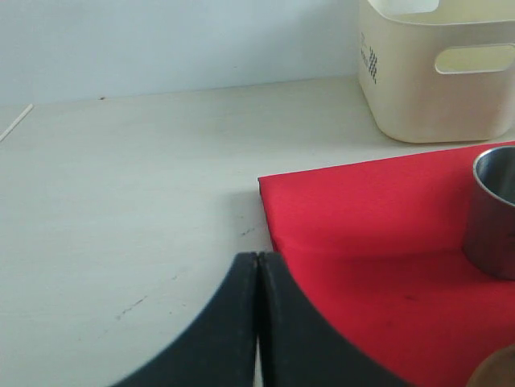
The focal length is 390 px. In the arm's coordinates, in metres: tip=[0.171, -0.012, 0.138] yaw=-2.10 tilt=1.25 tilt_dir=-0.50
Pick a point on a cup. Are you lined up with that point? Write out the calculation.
Cup: at (492, 210)
Where the gripper would land if lowered straight down: below the image
Error right in the image ≈ 0.156 m
Error up in the image ≈ 0.131 m
Image right, in the arm's axes = (cos(yaw), sin(yaw)) = (cos(-2.10), sin(-2.10)) = (-0.505, -0.863)
Image up, in the arm's axes = (-sin(yaw), cos(yaw)) = (0.863, -0.505)
Move = error right × image right + error up × image up = 0.156 × (-0.505, -0.863) + 0.131 × (0.863, -0.505) = (0.034, -0.201) m
Target = tip + move = (0.171, -0.012) + (0.034, -0.201) = (0.205, -0.213) m
Length of the move = √(0.034² + (-0.201)²) = 0.204 m
Lined up (within 0.02 m)? 0.204 ≥ 0.02, so no
